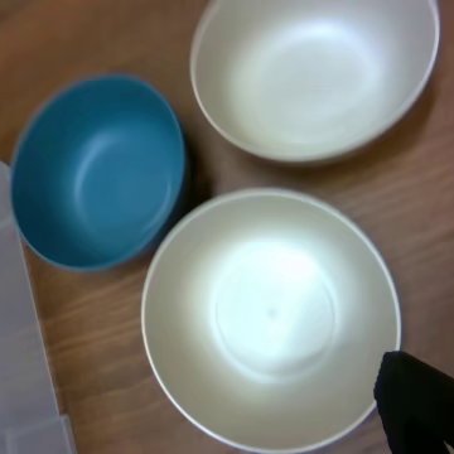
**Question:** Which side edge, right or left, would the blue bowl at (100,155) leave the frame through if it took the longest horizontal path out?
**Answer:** Right

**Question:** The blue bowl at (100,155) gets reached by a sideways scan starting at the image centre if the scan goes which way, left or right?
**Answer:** Left

